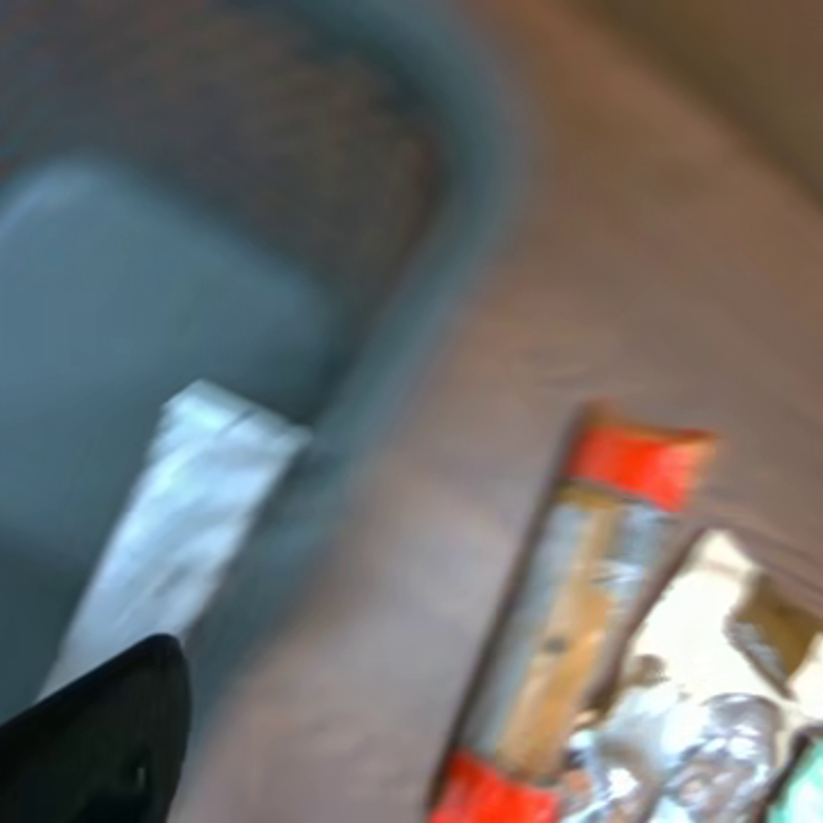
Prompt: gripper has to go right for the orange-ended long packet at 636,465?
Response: yep

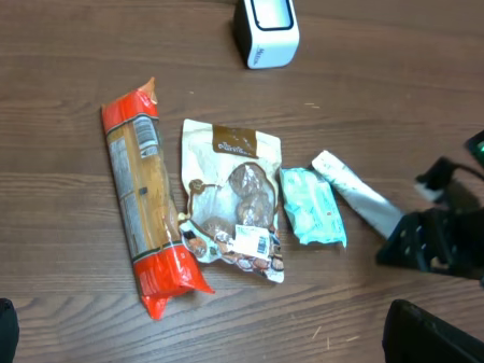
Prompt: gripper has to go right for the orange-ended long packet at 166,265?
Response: nope

